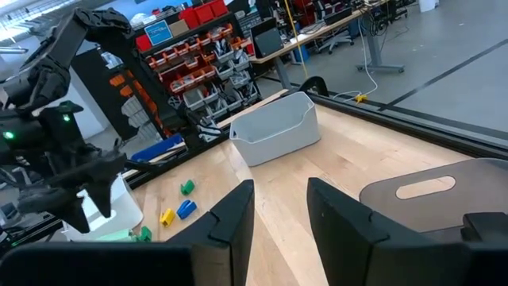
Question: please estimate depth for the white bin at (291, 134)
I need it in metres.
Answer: 0.542 m.

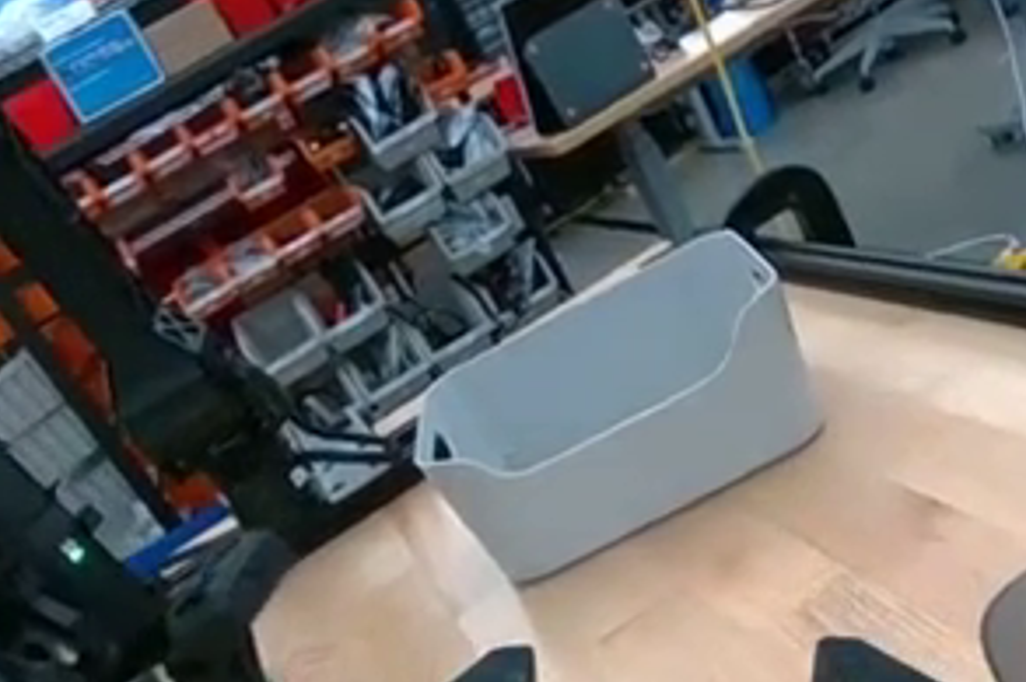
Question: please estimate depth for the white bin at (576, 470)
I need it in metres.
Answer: 0.537 m.

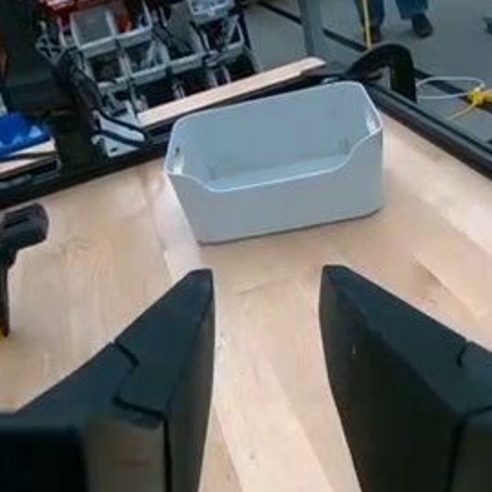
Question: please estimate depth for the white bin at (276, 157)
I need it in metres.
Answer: 0.639 m.

